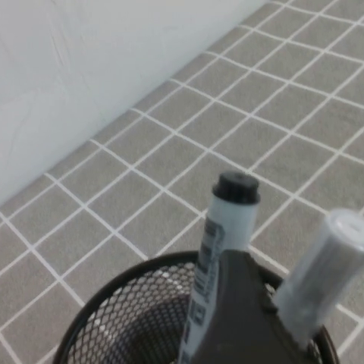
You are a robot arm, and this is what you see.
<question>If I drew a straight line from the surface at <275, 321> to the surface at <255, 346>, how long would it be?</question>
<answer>about 0.9cm</answer>
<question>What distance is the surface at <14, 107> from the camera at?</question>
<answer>about 42.0cm</answer>
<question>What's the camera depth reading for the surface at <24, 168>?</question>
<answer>about 46.2cm</answer>
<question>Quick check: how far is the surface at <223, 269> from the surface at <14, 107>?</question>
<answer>about 36.9cm</answer>
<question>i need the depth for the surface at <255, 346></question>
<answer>about 6.8cm</answer>
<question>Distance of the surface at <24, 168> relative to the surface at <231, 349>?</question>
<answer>about 43.0cm</answer>
